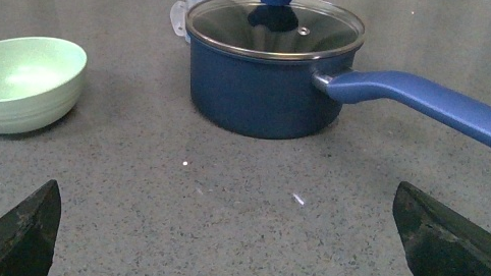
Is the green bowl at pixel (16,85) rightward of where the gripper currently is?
Nope.

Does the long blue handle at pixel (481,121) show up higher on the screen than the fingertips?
Yep.

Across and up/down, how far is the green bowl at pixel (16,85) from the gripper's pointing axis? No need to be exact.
Left 8 in, down 5 in.

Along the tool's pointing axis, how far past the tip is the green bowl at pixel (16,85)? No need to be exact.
12 in.

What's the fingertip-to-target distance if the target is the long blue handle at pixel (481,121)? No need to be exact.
8 in.

